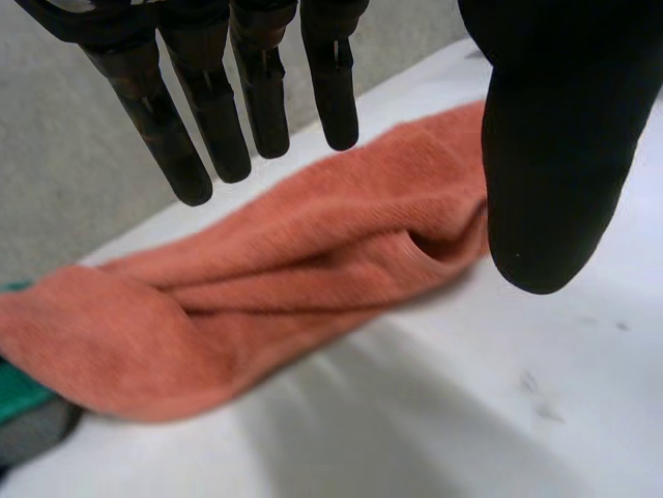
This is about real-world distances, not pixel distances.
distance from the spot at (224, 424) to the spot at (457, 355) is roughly 13.5cm
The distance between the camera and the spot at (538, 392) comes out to 18.2cm.
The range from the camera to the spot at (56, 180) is 62.2cm.
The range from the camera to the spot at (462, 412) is 18.7cm.
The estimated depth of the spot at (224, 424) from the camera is 22.9cm.
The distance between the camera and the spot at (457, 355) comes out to 21.3cm.
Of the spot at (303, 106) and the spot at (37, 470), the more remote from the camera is the spot at (303, 106).
